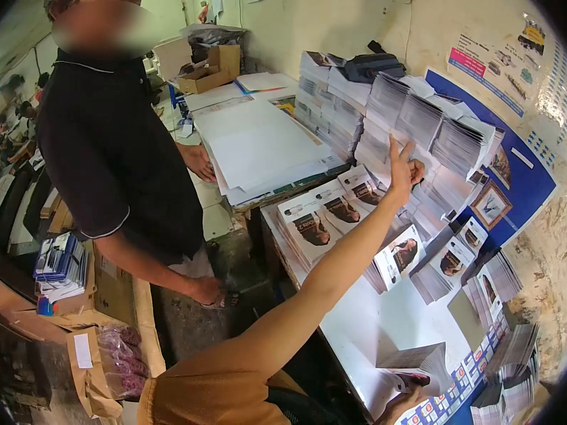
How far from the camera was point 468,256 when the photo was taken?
44.5cm

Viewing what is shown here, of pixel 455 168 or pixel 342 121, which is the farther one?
pixel 342 121

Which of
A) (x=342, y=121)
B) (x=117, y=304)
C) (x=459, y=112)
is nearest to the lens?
(x=459, y=112)

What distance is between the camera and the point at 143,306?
997 millimetres

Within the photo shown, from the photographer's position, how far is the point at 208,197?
1.458 metres

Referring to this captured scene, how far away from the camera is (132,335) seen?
828mm

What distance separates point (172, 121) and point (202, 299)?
2891 millimetres

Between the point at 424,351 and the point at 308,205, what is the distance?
0.440 meters

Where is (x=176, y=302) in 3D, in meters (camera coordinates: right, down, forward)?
(-0.664, 0.568, 1.153)

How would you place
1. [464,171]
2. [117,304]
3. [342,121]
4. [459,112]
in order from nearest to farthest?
1. [464,171]
2. [459,112]
3. [342,121]
4. [117,304]

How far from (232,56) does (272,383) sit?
167.7cm

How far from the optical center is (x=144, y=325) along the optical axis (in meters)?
0.926

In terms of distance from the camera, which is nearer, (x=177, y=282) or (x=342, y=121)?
(x=177, y=282)

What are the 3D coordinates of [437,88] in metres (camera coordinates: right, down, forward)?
(0.524, -0.414, 0.502)

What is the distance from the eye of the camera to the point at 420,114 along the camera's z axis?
38.2cm

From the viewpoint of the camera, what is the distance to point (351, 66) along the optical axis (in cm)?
50.4

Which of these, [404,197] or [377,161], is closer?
[404,197]

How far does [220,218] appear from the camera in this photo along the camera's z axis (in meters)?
1.457

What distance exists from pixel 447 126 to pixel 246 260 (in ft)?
3.941

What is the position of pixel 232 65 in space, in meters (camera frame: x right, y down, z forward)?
(-0.333, -1.002, 1.199)

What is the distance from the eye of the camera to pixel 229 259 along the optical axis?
4.535ft

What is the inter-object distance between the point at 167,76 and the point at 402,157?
1.971 meters

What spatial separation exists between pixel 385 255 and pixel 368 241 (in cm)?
15.5
